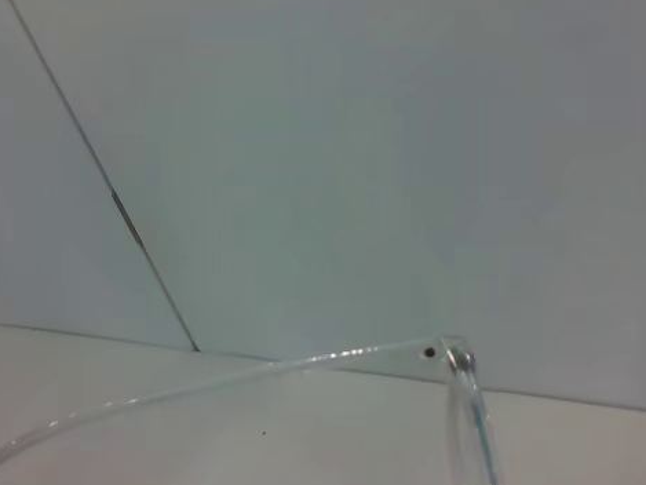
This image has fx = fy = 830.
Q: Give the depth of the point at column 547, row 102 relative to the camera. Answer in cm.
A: 39.1
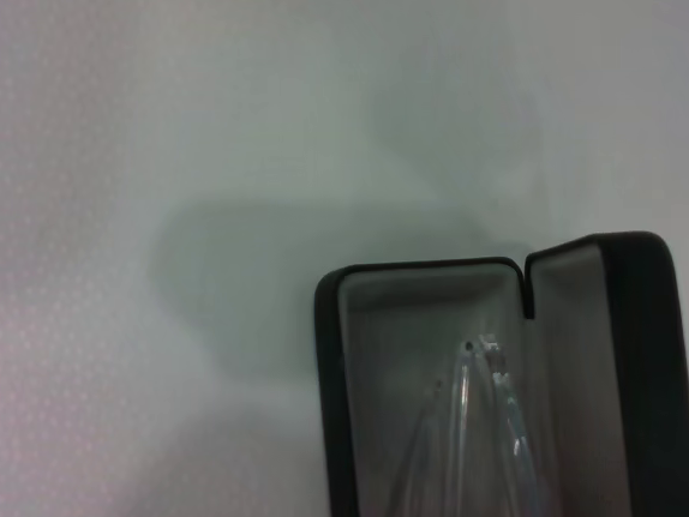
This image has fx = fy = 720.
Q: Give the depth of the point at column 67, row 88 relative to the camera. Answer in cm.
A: 17.6
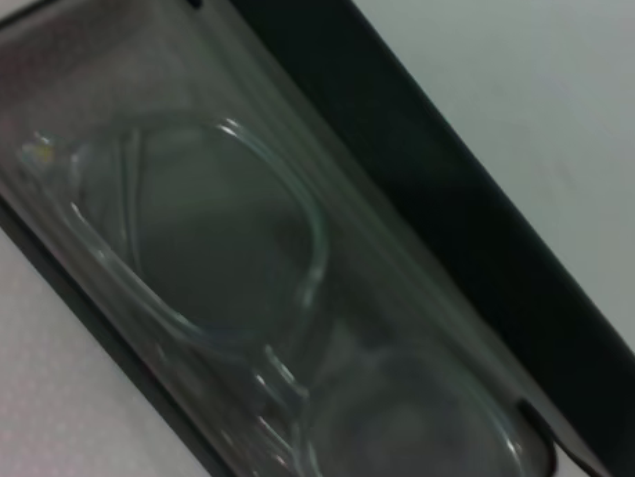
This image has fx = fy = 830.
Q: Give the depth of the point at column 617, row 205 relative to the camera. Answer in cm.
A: 24.1
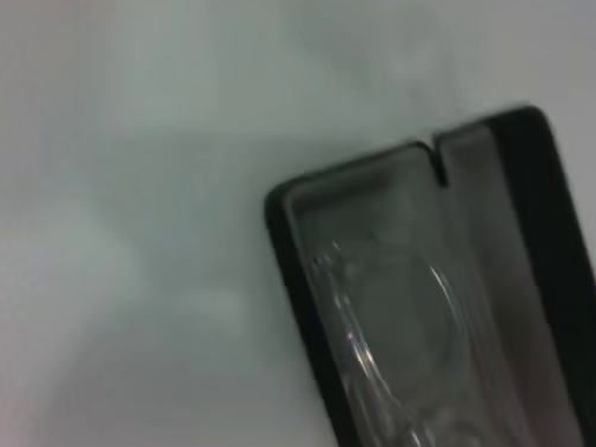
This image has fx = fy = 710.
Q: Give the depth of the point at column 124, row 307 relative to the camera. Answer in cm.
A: 21.1
